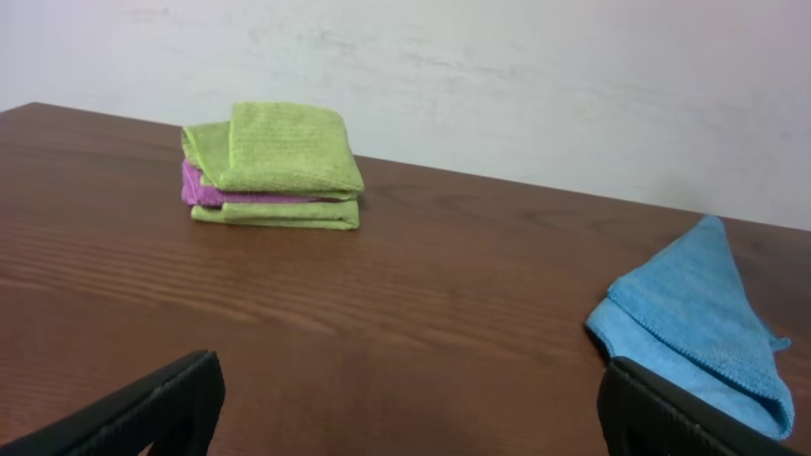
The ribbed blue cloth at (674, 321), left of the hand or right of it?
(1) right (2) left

(1) right

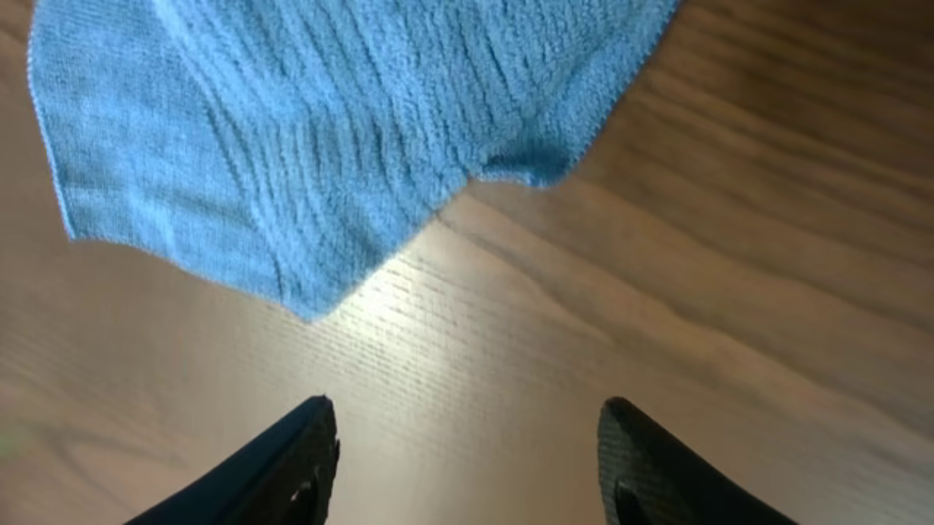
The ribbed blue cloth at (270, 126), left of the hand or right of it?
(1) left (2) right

(1) left

